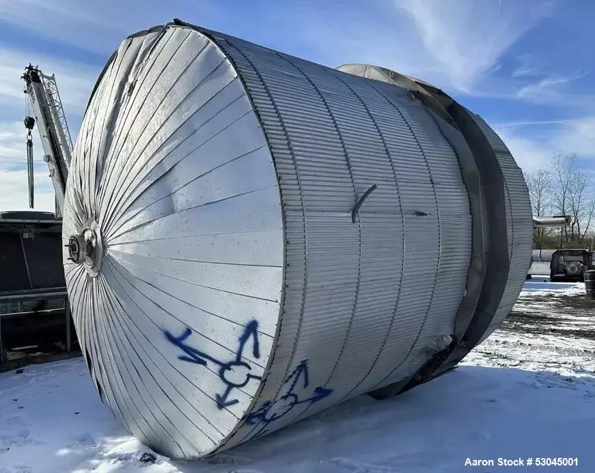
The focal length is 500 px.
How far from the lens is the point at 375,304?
4.83 meters

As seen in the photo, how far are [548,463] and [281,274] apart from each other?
3.59 m

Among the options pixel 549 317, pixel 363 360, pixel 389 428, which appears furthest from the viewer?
pixel 549 317

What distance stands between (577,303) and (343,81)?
16.1 metres

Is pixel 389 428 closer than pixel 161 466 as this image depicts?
No

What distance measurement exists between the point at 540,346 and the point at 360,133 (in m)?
8.15

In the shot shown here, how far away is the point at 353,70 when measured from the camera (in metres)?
7.63

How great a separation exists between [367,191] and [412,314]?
153cm

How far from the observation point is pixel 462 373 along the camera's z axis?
8242 mm

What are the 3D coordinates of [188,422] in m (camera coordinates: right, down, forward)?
(-1.01, 1.72, 4.66)

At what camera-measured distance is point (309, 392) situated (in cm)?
479

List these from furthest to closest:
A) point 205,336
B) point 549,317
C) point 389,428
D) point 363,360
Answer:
point 549,317 → point 389,428 → point 363,360 → point 205,336

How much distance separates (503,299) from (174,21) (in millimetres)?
5007

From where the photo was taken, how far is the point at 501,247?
20.1ft

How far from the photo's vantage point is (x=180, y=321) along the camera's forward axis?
4.41 meters

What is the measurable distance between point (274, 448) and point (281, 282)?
2.50 metres

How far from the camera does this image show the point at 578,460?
5.17 meters

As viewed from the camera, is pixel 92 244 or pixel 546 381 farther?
pixel 546 381

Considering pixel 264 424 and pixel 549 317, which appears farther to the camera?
pixel 549 317

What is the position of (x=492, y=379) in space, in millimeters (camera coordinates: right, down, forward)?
(3086, 2263, 7969)

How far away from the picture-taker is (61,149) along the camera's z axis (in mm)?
20047

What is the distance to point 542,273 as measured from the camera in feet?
94.2

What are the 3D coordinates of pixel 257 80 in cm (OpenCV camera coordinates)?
(-34, -135, 433)
